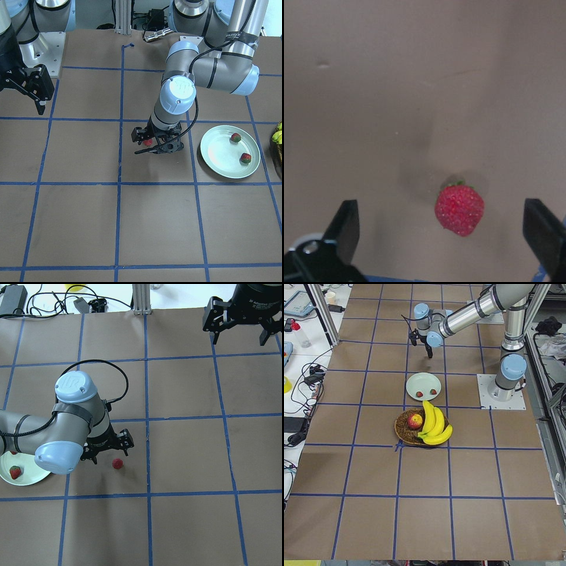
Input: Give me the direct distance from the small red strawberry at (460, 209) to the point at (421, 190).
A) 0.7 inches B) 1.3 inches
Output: B
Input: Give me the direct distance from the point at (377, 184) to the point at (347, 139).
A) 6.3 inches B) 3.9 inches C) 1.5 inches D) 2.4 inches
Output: C
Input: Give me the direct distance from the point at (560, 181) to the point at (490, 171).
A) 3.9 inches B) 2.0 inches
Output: B
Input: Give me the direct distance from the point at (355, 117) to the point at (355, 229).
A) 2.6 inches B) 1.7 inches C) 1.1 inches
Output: A
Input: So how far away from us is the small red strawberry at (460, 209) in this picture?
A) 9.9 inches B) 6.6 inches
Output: B
